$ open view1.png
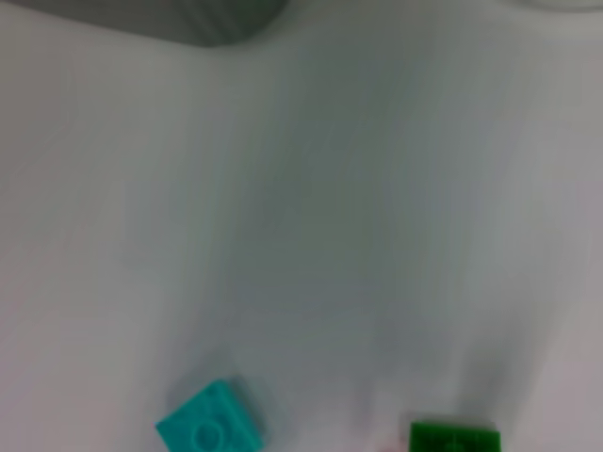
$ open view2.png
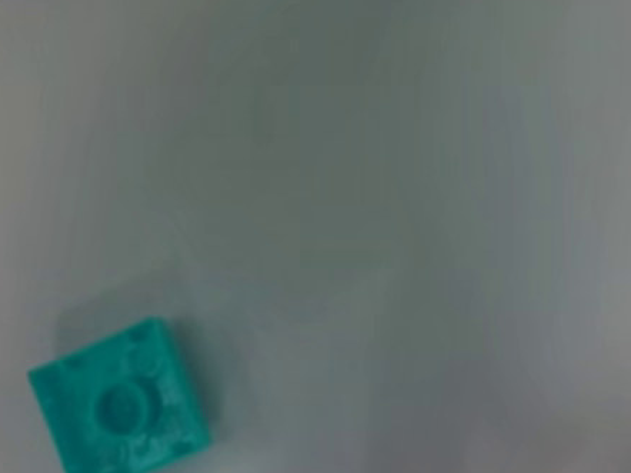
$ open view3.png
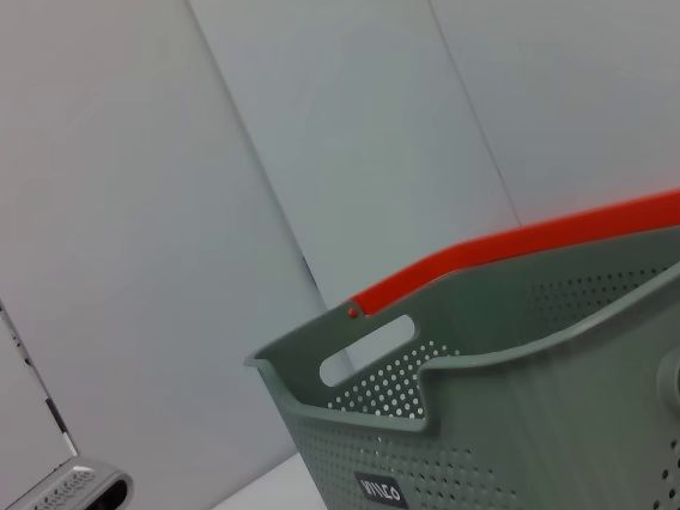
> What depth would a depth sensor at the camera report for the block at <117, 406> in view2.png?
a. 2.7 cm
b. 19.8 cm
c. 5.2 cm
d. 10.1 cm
b
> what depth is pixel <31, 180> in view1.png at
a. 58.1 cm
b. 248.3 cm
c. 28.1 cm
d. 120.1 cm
c
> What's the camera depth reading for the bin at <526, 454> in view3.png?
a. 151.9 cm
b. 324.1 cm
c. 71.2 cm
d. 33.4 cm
d
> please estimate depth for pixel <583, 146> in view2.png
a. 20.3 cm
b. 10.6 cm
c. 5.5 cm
a
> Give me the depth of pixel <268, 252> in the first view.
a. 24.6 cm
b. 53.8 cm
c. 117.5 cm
a
